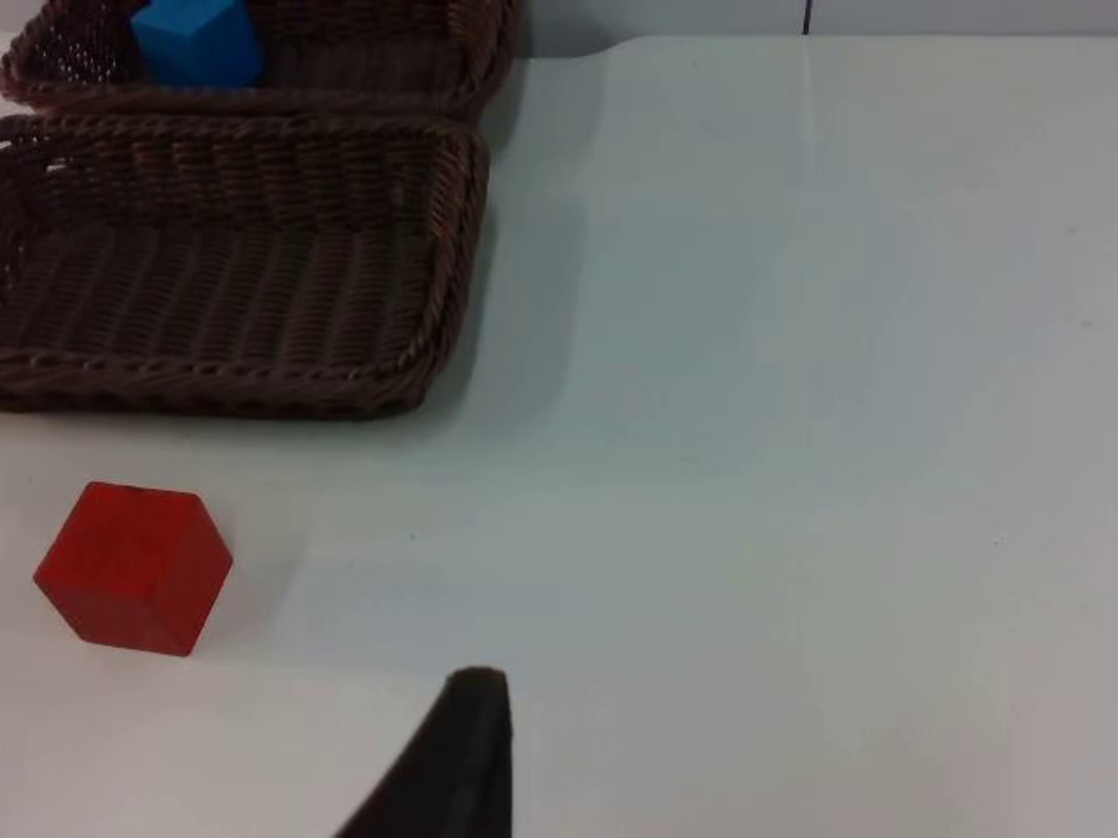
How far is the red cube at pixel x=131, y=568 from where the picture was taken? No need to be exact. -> 41 centimetres
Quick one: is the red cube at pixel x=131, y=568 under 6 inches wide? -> yes
